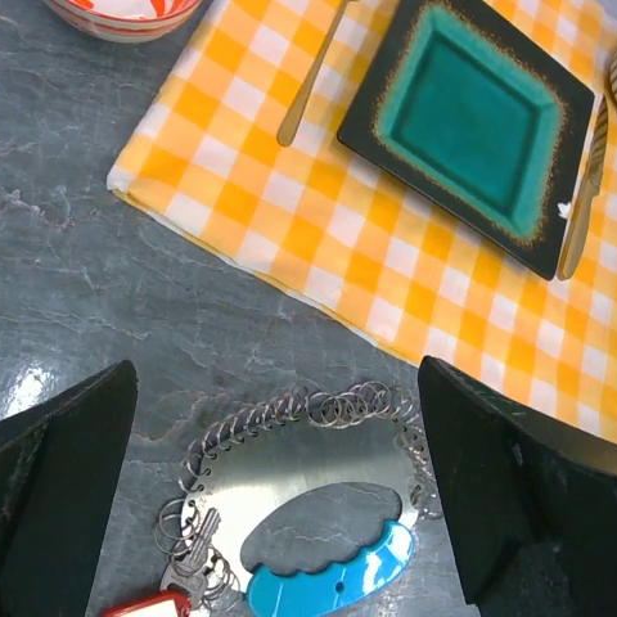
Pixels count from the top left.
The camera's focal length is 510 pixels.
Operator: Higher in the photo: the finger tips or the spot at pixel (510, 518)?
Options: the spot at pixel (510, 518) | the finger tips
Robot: the finger tips
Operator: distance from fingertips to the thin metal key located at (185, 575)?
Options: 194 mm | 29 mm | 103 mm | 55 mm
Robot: 194 mm
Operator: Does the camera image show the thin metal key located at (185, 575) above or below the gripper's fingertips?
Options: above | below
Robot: below
